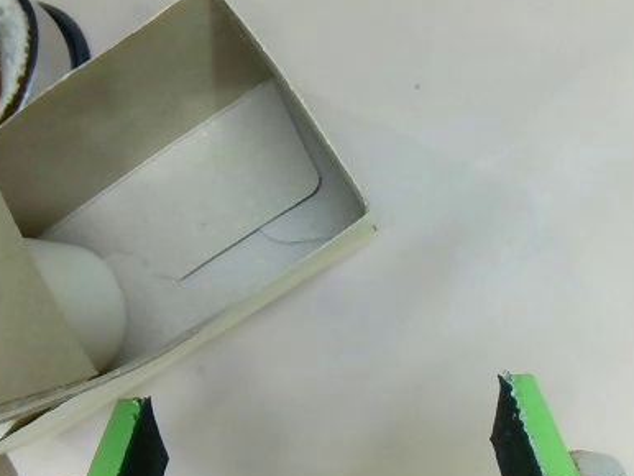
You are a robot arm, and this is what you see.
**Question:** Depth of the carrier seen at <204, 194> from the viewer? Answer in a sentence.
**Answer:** The camera is 25.4 centimetres from the carrier seen at <204, 194>.

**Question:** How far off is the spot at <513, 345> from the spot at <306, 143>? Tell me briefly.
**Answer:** ~12.0 centimetres

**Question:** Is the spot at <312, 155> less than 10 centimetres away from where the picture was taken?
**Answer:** No

